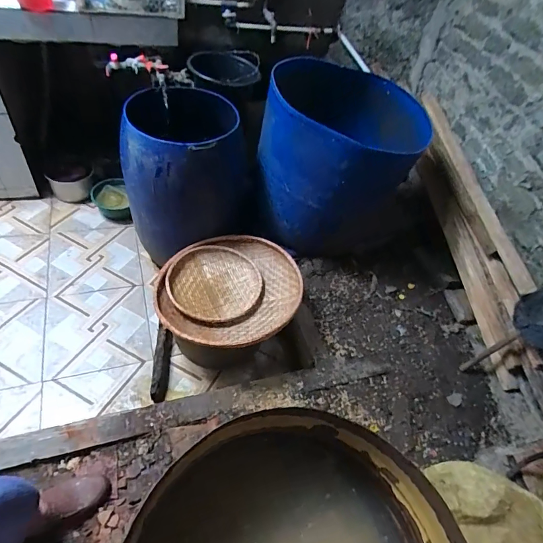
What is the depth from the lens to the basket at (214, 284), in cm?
151.8
